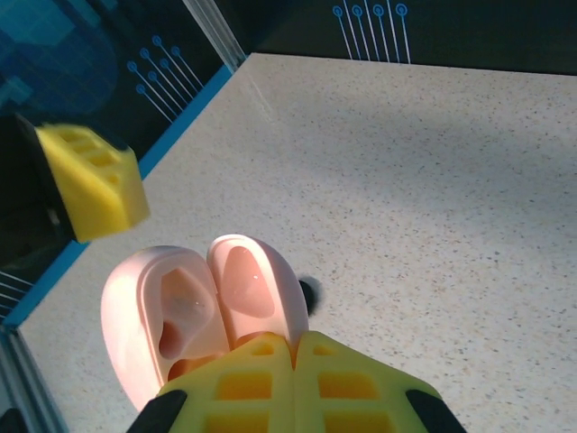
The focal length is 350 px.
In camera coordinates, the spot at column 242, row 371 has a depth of 7.0 centimetres.
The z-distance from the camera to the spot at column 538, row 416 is 27.7 centimetres.
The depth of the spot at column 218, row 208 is 55.7 centimetres.
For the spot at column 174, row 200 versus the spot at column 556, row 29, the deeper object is the spot at column 174, row 200.
